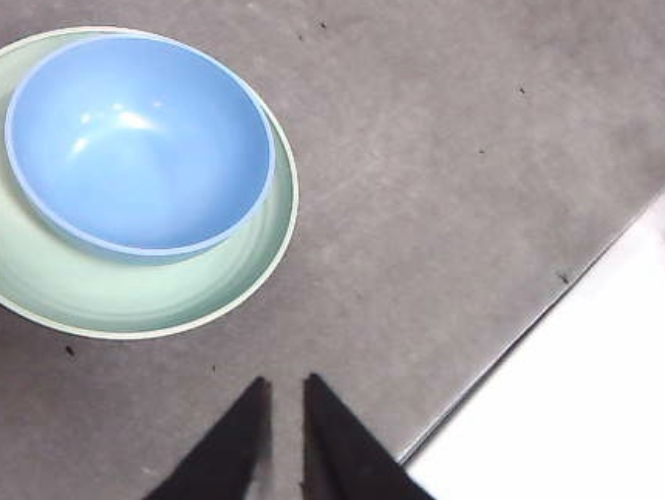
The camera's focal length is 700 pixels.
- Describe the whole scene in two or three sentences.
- A glossy blue bowl sits inside a wider pale green dish on a mottled grey surface with a few small dark specks. The dark tips of a gripper reach in from the bottom of the view. Beyond the diagonal edge of the grey surface, at the lower right, is a bright white area.
- In the actual world, the plate at (16, 259) is how far from the bowl at (139, 141) (inches)?
- 4.0in
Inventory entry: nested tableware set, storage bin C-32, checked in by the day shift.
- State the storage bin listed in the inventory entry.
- C-32
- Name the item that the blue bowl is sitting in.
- A pale green dish
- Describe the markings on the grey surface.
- Mottled, with small dark specks
